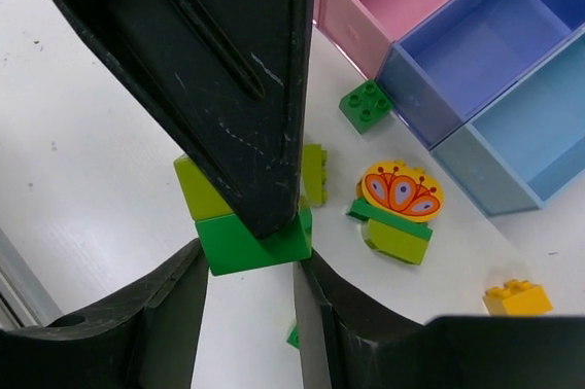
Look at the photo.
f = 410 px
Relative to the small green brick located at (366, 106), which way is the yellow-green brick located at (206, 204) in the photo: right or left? left
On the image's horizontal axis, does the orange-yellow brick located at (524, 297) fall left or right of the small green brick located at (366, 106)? right
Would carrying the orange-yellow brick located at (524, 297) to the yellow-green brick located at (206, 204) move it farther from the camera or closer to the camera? closer
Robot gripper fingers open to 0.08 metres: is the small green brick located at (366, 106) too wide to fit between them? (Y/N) N
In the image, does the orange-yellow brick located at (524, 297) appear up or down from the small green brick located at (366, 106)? down
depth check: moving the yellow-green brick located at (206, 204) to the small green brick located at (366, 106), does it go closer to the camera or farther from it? farther
